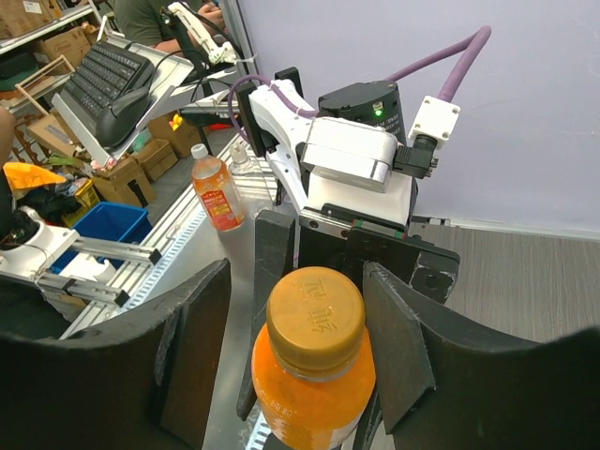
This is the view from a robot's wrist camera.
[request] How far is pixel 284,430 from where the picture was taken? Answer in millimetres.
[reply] Roughly 181 mm.
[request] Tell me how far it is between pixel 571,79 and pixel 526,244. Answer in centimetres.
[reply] Roughly 27.9 cm.
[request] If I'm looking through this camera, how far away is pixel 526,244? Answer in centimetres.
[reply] Roughly 66.0 cm.
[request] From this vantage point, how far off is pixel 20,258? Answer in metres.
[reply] Roughly 0.838 m.
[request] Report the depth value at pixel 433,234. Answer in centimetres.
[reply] Roughly 72.2 cm.
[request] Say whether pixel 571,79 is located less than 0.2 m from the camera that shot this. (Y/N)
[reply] N.
